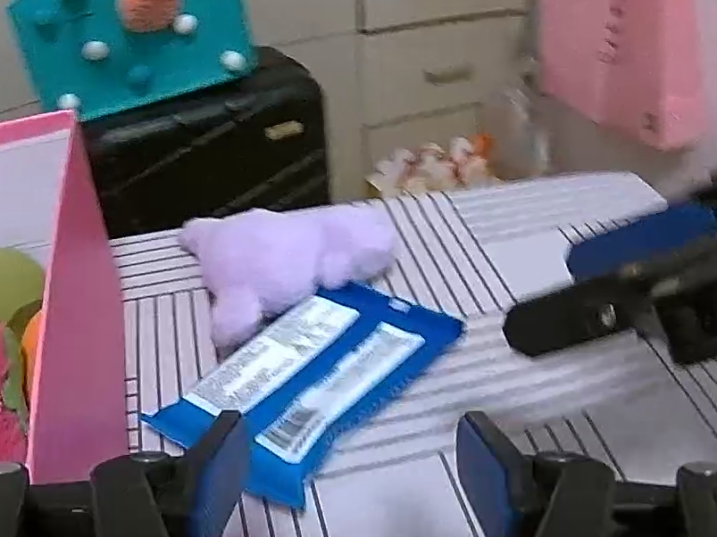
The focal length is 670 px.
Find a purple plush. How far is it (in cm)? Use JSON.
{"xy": [286, 256], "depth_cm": 33.0}
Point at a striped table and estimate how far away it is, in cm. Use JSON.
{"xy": [652, 434], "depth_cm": 27.3}
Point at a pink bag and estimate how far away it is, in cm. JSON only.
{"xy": [621, 42], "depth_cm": 85.4}
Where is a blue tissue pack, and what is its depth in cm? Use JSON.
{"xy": [312, 381], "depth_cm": 28.3}
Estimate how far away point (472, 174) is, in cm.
123.1
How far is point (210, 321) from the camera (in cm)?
34.1
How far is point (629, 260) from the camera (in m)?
0.218
